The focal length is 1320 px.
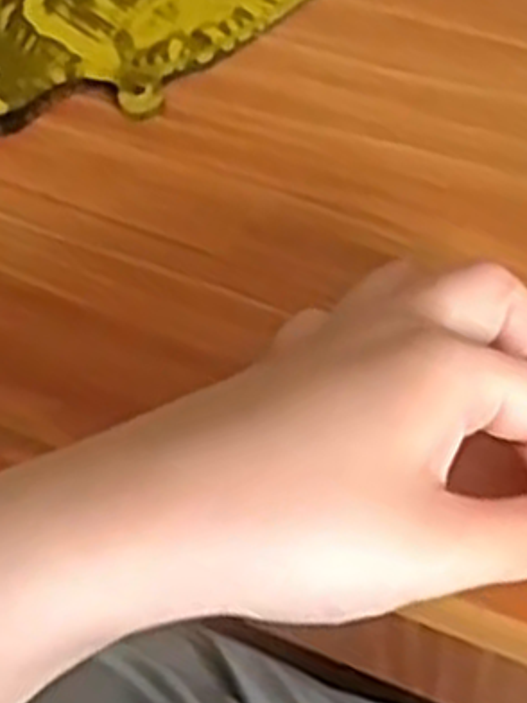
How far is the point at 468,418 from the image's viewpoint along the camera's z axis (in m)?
0.318

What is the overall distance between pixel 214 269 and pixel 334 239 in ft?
0.134

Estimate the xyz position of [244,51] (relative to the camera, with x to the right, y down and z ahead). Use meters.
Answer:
(-0.006, -0.106, 0.465)

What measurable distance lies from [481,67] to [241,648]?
23.9 cm

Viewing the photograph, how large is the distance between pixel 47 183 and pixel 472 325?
165 mm

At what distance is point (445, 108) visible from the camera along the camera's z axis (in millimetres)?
446

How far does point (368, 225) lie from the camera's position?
1.410 feet

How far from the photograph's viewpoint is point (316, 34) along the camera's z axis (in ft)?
1.533

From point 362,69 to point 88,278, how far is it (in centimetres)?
11.9

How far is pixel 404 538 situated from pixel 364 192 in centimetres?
16.4

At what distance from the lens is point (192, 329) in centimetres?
43.5

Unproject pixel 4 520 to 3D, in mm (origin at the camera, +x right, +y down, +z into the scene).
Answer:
(-57, 37, 298)

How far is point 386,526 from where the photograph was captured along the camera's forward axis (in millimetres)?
302

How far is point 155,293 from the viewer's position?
43.9 cm

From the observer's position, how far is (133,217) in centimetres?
44.1

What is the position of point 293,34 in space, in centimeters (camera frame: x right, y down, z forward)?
(1.1, -11.2, 46.8)

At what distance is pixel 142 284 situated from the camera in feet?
1.442
